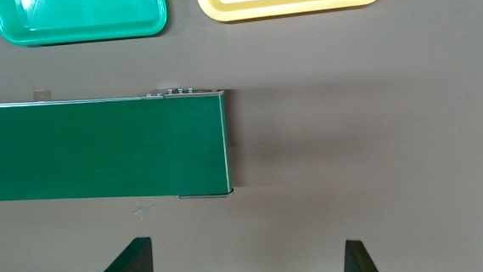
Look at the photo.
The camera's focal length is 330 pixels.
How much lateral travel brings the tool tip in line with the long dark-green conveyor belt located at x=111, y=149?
left by 22.3 centimetres
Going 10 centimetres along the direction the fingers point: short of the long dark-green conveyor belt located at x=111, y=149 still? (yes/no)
yes
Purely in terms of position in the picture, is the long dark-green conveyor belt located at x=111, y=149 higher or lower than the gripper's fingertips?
higher
